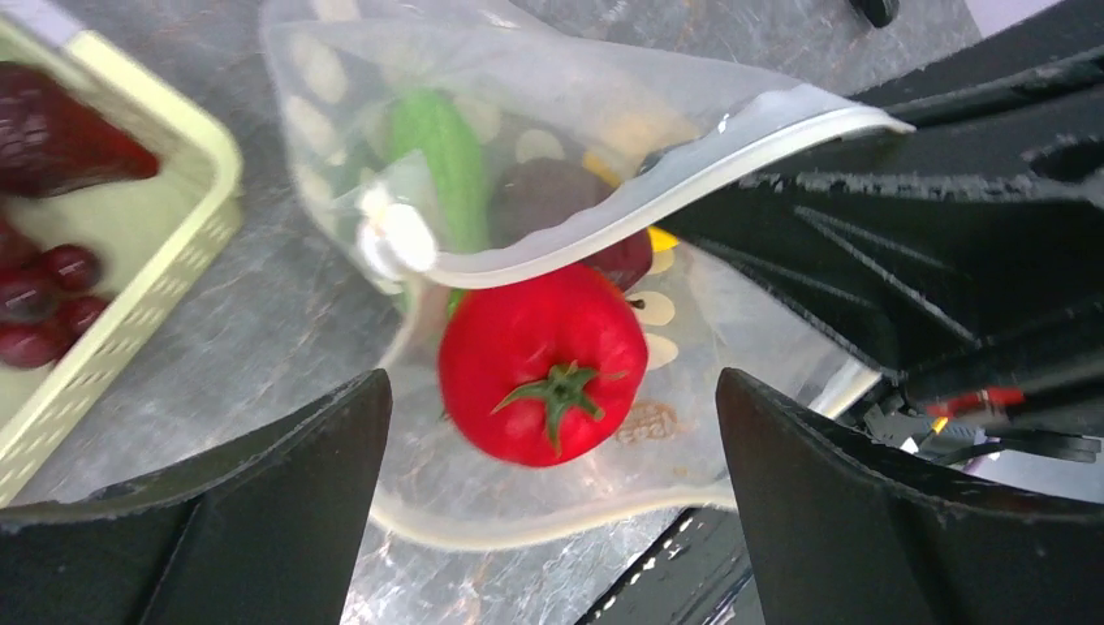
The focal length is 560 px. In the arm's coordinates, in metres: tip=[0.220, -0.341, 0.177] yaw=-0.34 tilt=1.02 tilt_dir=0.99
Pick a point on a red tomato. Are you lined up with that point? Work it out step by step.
Red tomato: pixel (542, 358)
Spot straight below the gripper: (521, 381)
Offset right in the image ≈ 0.006 m
Offset up in the image ≈ 0.007 m
Image right, in the arm's axes = (cos(yaw), sin(yaw)) = (cos(-0.34), sin(-0.34)) = (0.943, -0.333)
Image up, in the arm's axes = (-sin(yaw), cos(yaw)) = (0.333, 0.943)
Move = offset right · image right + offset up · image up = 0.006 · (0.943, -0.333) + 0.007 · (0.333, 0.943) = (0.008, 0.005) m
Goal = tip + move = (0.220, -0.341) + (0.008, 0.005) = (0.228, -0.336) m
Length of the move = √(0.008² + 0.005²) = 0.009 m
Lined up (within 0.02 m)? 0.009 < 0.02, so yes
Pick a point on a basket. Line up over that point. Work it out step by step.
Basket: pixel (159, 222)
Spot straight below the gripper: (521, 381)
Offset right in the image ≈ -0.135 m
Offset up in the image ≈ 0.072 m
Image right, in the arm's axes = (cos(yaw), sin(yaw)) = (cos(-0.34), sin(-0.34)) = (0.943, -0.333)
Image up, in the arm's axes = (-sin(yaw), cos(yaw)) = (0.333, 0.943)
Move = offset right · image right + offset up · image up = -0.135 · (0.943, -0.333) + 0.072 · (0.333, 0.943) = (-0.103, 0.113) m
Goal = tip + move = (0.220, -0.341) + (-0.103, 0.113) = (0.117, -0.228) m
Length of the move = √((-0.103)² + 0.113²) = 0.153 m
Lined up before the move (within 0.02 m)? 0.153 ≥ 0.02, so no
